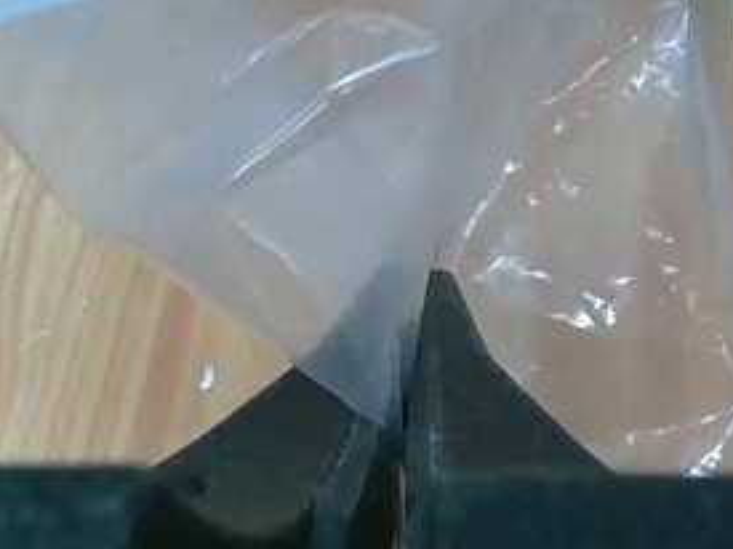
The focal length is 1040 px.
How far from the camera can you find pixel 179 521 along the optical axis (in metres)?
0.039

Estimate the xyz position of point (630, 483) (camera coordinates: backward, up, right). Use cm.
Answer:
(-3.4, -0.7, 0.9)

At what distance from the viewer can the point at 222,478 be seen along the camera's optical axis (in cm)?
7.9

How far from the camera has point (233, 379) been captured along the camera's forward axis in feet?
0.977

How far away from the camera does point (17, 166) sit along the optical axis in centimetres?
30.5

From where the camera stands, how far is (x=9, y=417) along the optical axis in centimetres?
29.3

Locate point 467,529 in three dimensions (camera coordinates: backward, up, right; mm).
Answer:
(-33, -8, 3)

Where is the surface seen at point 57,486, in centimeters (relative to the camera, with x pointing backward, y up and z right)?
(-3.5, -0.7, -1.0)

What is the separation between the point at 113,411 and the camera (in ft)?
0.966

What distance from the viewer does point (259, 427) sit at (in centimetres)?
9.1

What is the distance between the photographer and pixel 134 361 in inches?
11.70

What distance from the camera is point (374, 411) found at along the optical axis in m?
0.096
